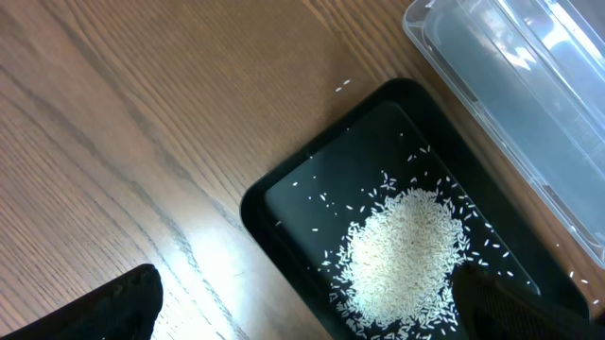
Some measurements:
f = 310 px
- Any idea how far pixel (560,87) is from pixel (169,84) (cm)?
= 37.2
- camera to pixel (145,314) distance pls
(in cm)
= 8.8
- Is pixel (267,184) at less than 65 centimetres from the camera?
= yes
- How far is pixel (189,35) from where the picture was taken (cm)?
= 28.6
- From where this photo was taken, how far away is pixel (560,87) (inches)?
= 11.5
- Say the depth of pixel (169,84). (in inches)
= 11.2
